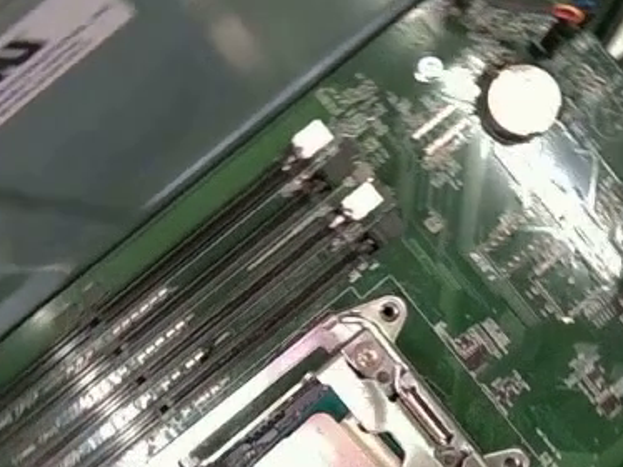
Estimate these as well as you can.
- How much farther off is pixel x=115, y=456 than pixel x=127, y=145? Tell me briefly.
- by 0.056 m
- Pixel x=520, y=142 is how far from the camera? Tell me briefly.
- Maybe 0.188 m.
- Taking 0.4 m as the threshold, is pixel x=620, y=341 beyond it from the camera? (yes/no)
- no
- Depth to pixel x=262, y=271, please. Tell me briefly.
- I'd estimate 0.185 m.
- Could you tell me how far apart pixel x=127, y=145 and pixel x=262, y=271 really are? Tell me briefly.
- Roughly 0.066 m in a straight line.
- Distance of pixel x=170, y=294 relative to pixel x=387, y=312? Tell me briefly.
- Straight line: 0.061 m.
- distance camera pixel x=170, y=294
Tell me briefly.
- Depth: 0.185 m.
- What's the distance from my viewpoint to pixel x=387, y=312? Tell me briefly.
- Pixel x=387, y=312 sits about 0.189 m away.
